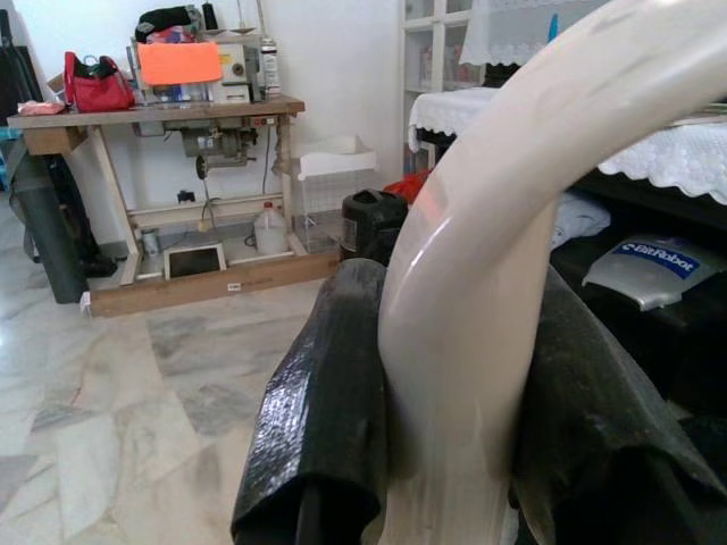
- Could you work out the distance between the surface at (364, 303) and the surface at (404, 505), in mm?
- About 32 mm
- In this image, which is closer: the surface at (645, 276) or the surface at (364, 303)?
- The surface at (364, 303)
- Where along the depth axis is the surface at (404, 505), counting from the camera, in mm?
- About 71 mm
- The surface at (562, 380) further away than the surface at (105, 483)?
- No
